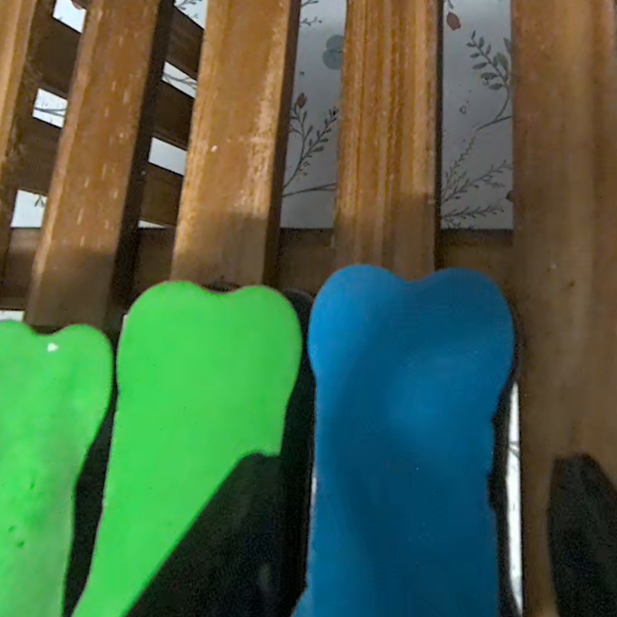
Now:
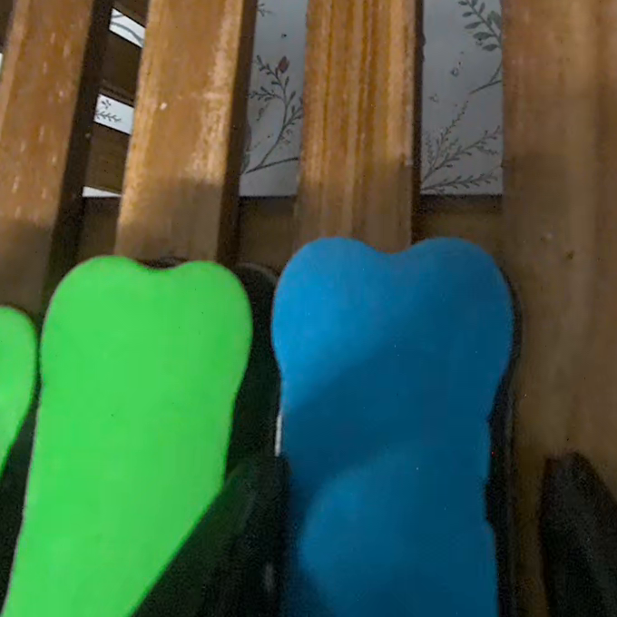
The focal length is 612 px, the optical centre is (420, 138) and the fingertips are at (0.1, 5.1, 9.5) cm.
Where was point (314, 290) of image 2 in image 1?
[345, 311]
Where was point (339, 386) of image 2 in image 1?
[366, 394]
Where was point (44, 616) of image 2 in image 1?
[121, 591]
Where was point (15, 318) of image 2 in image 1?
[93, 334]
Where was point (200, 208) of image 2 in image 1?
[247, 238]
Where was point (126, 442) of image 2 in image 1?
[193, 441]
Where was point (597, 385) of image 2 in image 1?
[595, 396]
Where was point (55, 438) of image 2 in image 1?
[130, 438]
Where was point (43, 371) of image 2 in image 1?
[119, 380]
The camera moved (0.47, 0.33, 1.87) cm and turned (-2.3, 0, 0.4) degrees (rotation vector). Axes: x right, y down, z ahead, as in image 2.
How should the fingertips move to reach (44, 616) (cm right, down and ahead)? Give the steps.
Same point in image 1: (121, 591)
Lens distortion: small
Corrected for the turn = (121, 591) rotated by (2.3, 0, -0.4) degrees = (132, 556)
Disparity in x = 132 - 44 = 88 px
Pixels from centre = 132 - 420 = -288 px
Depth = (focal length * move right - pixels from centre * move ahead) / disparity = (612 * 0.47 - (-288) * 1.87) / 88 = (287.64 - (-538.56)) / 88 = 826.2 / 88 = 9.4 cm
Right of the camera ≈ -5.8 cm
Down from the camera ≈ 6.9 cm
From the fingertips = (right, down, depth) - fingertips = (-5.8, 6.9, 9.4) - (0.1, 5.1, 9.5) = (-5.9, 1.8, -0.1) cm
Is that point where the fingertips would close? no
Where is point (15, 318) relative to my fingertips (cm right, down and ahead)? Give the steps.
Same point in image 1: (93, 334)
Lens distortion: small
Corrected for the turn = (93, 334) rotated by (2.3, 0, -0.4) degrees = (98, 309)
Disparity in x = 98 - 15 = 83 px
Pixels from centre = 98 - 420 = -322 px
Depth = (focal length * move right - pixels from centre * move ahead) / disparity = (612 * 0.47 - (-322) * 1.87) / 83 = (287.64 - (-602.14)) / 83 = 889.78 / 83 = 10.7 cm
Right of the camera ≈ -7.1 cm
Down from the camera ≈ 2.9 cm
From the fingertips = (right, down, depth) - fingertips = (-7.1, 2.9, 10.7) - (0.1, 5.1, 9.5) = (-7.2, -2.2, 1.2) cm
Is that point where the fingertips would close? no
